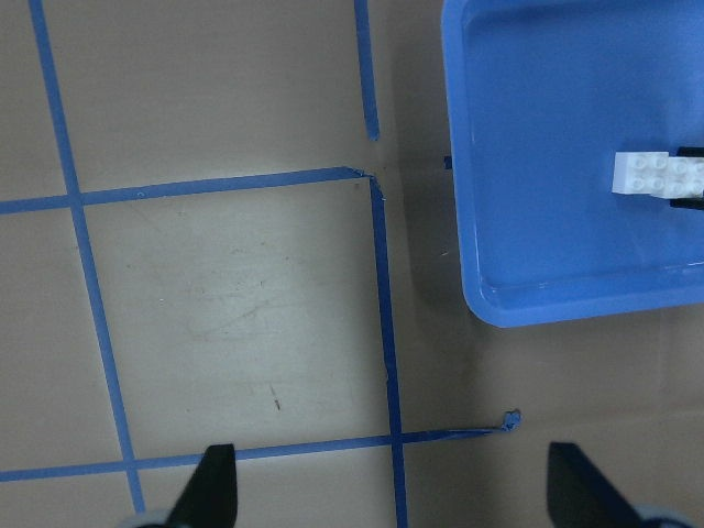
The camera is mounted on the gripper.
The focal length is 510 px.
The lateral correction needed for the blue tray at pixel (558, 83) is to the right.
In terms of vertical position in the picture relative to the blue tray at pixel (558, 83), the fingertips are further down.
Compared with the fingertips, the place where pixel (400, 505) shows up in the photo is lower.
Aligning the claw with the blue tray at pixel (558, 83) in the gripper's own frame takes 14.3cm to the right and 17.2cm up.
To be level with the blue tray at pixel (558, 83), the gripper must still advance 25.8cm.
